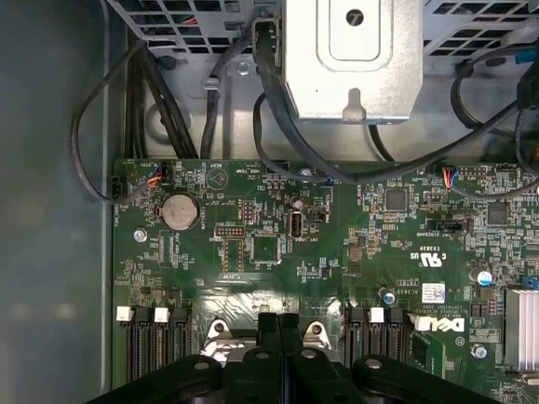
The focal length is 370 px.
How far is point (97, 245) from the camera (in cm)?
20.1
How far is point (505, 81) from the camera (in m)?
0.223
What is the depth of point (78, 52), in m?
0.176
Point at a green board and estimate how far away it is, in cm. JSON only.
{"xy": [368, 239], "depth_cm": 21.0}
